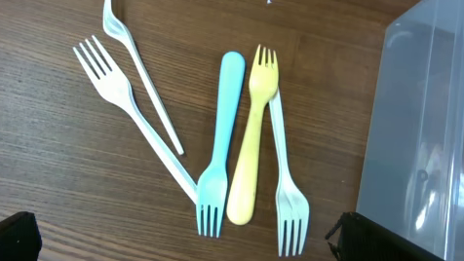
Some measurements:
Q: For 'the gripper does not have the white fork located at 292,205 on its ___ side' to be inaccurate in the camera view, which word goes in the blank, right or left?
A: right
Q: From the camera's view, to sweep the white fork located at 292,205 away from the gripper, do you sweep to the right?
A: yes
